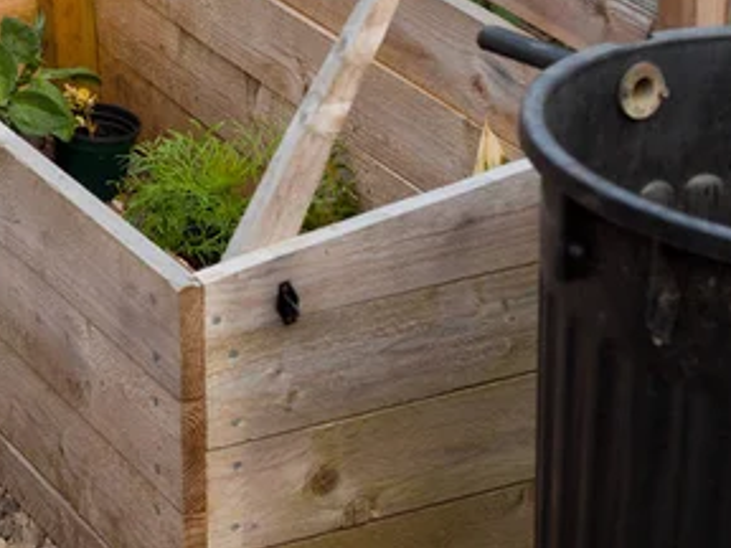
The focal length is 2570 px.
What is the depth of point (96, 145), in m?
4.445
